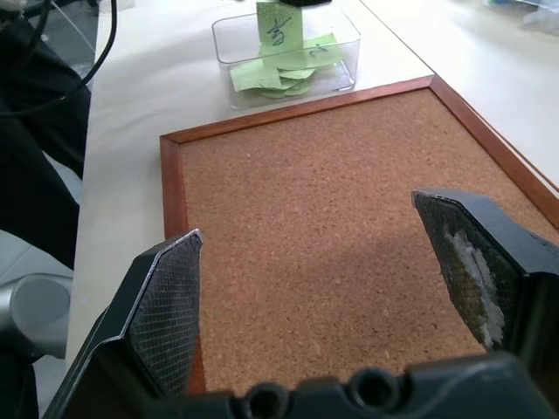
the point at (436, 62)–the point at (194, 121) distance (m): 0.289
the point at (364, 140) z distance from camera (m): 0.309
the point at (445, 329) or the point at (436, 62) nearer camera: point at (445, 329)
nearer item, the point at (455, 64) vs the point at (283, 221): point at (283, 221)
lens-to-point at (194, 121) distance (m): 0.359
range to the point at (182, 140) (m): 0.323
